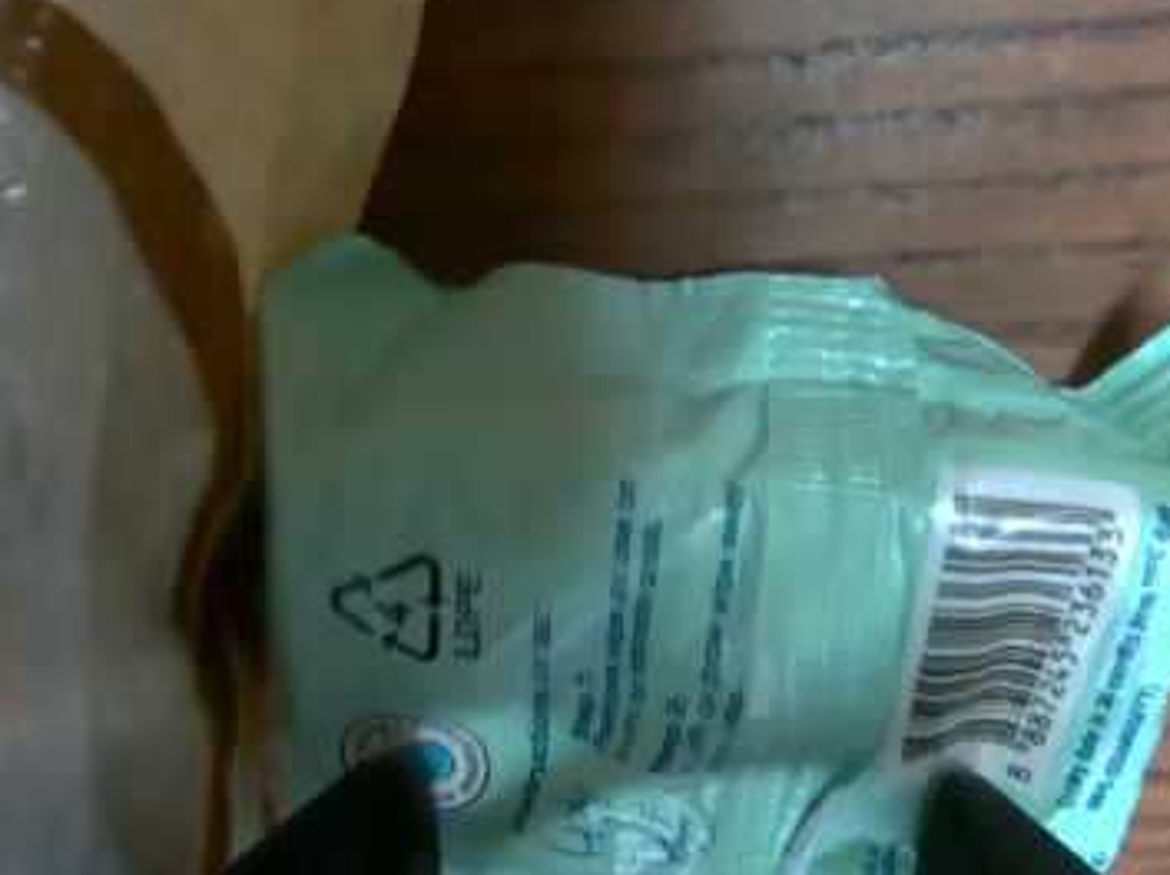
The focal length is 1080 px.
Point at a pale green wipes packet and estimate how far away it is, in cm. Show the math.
Location: (724, 558)
Edges: (275, 628), (1164, 696)
Apparent size = sqrt((1164 - 275)^2 + (696 - 628)^2) = 892 px
Real size ≈ 7.1 cm
Depth = focal length * real size / apparent size = 1080 * 7.1 / 892 = 8.6 cm
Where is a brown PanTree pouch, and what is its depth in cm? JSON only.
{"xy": [4, 71], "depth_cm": 6.4}
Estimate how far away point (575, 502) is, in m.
0.08
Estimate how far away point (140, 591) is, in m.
0.08
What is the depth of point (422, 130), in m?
0.09
